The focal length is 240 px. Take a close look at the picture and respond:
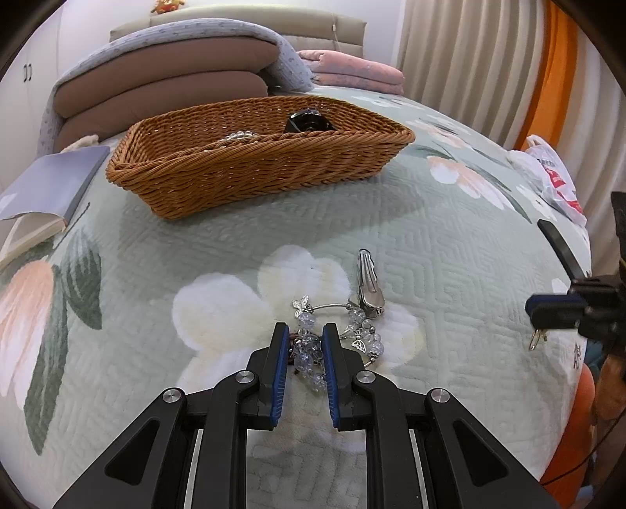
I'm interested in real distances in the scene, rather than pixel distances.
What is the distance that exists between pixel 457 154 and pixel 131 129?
56.6cm

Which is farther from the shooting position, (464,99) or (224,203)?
(464,99)

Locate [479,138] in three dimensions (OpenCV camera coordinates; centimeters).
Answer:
(73.3, -55.2, 72.4)

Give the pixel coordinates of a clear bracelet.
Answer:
(237, 137)

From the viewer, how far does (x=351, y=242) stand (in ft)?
0.587

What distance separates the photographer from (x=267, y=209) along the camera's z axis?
19.5 centimetres

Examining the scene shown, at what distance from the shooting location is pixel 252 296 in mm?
140

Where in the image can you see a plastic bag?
(551,176)

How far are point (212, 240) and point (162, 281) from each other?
0.157 feet

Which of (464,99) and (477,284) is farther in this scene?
(464,99)

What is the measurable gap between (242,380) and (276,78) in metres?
0.826

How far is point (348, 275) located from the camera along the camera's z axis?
6.20 inches

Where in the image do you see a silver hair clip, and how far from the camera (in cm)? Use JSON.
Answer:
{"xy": [367, 284], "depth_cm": 15.1}

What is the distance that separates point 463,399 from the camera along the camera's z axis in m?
0.104

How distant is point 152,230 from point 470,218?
32.2 centimetres

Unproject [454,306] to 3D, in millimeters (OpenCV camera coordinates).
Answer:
(104, 27, 147)

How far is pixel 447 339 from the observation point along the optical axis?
5.13 inches

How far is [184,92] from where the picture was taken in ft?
1.388

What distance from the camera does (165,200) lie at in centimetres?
15.1

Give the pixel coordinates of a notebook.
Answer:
(51,184)

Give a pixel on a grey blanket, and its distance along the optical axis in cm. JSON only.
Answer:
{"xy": [164, 86], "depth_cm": 38.8}

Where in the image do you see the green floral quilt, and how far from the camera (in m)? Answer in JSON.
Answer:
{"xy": [449, 255], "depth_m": 0.182}

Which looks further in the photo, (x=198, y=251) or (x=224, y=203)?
(x=224, y=203)
